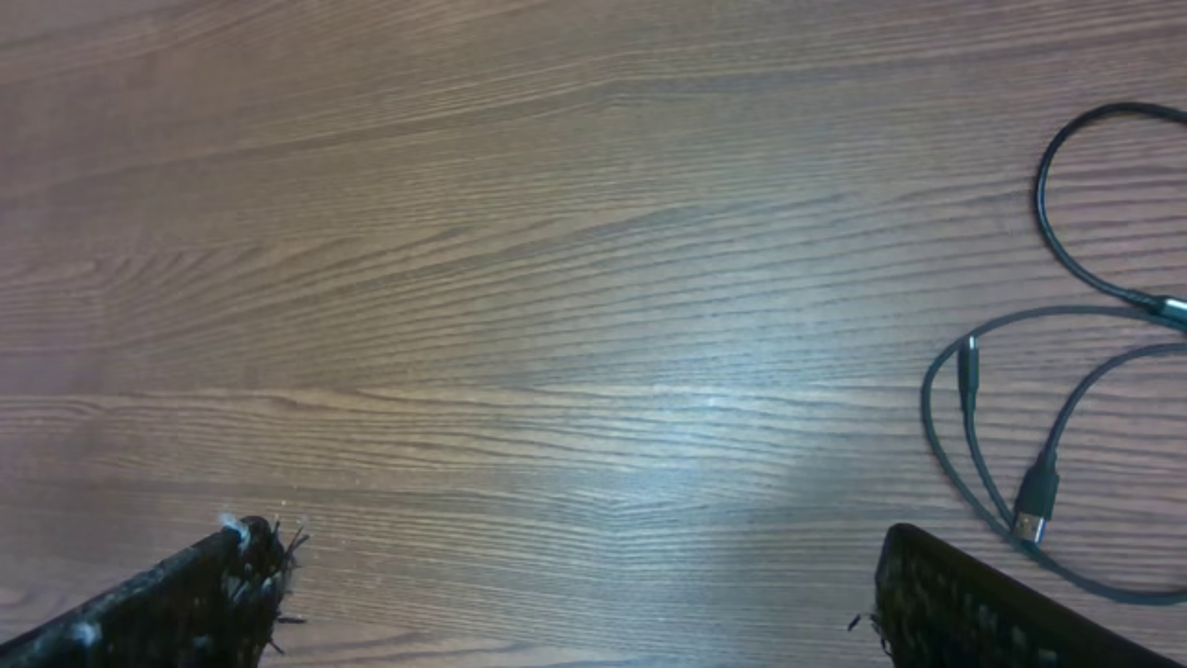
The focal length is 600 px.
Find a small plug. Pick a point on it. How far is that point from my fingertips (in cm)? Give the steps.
Where the fingertips would meet: pixel (587, 552), depth ≈ 9.5 cm
Small plug: pixel (1041, 483), depth ≈ 32.0 cm
Ahead = object depth - fingertip depth = 32.0 - 9.5 = 22.5 cm
Right of the fingertips ≈ 24.3 cm
Down from the fingertips ≈ 4.7 cm
Total distance = sqrt(ahead^2 + right^2 + down^2) = sqrt(22.5^2 + 24.3^2 + 4.7^2) = 33.4 cm
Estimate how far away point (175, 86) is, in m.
0.562
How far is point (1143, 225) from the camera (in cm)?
33.2
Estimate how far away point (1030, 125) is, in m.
0.357
